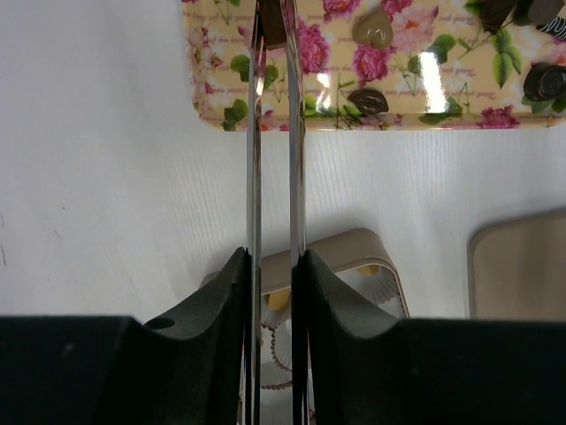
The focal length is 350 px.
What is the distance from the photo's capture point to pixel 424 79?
26.6 centimetres

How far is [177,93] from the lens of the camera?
277mm

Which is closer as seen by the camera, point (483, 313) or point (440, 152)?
point (440, 152)

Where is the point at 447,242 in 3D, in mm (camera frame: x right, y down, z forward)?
(151, 26, 319)

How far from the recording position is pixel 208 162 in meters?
0.30

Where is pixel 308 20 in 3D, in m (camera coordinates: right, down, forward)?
(0.018, -0.142, 0.253)

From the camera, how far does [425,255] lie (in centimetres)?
32.5

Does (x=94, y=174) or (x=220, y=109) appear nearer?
(x=220, y=109)

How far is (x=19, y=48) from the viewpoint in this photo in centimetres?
26.8

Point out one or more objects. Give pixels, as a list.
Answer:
- dark brown chocolate (273, 31)

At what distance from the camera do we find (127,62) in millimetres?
269

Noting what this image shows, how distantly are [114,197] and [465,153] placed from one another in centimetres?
30.8

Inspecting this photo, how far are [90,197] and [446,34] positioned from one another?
1.059ft

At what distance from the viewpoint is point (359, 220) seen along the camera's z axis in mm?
314

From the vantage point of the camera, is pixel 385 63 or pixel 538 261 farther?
pixel 538 261

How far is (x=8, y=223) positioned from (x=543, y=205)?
0.49 meters

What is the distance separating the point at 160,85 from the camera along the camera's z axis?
10.83 inches
